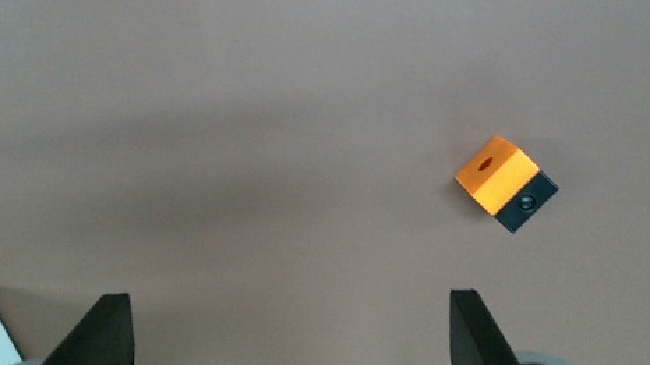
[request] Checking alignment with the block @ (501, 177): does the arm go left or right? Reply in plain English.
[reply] My answer: right.
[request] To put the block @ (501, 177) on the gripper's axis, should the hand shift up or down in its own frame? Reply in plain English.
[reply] Move the gripper down.
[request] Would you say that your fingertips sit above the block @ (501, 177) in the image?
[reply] No.
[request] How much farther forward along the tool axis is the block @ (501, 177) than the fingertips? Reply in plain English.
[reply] Approx. 15.5 inches.
